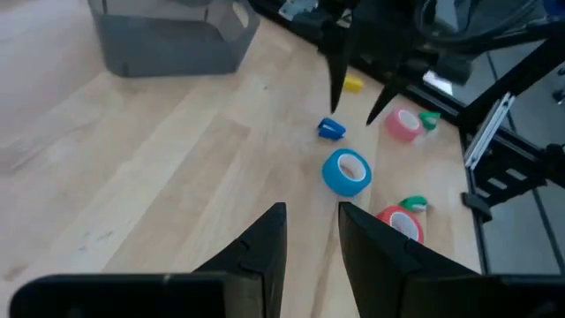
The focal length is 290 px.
If a curtain were drawn across the photo starting from the left edge, would the red tape roll @ (395, 215) be hidden before the centre is?
no
To move the pink tape roll @ (403, 124) farther from the frame's centre, would a right or left pan of the camera help?
left
Taking image rows numbered from the top, is the row of the pink tape roll @ (403, 124) minus the row of the blue tape roll @ (346, 185) negative or positive?
negative
